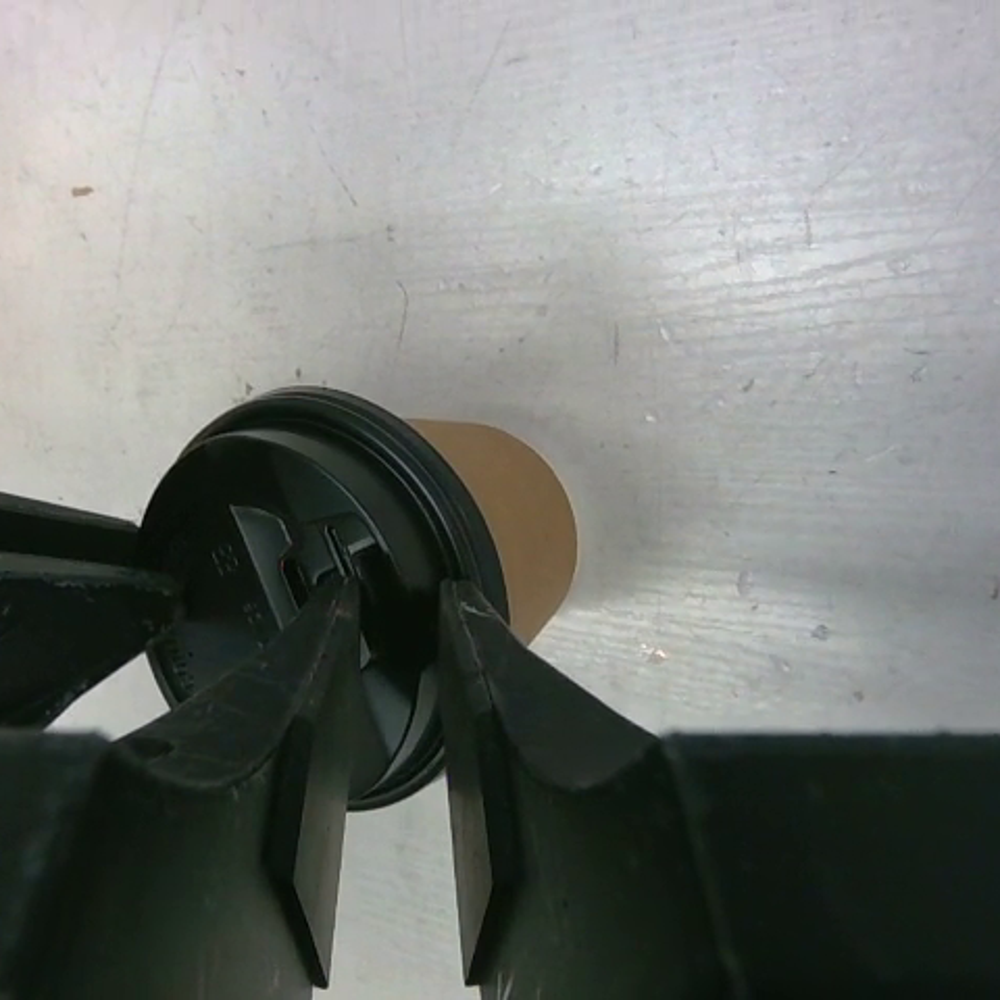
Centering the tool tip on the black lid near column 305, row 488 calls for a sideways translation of 1.7 cm to the left.
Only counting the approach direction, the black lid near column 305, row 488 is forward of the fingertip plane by 1.7 cm.
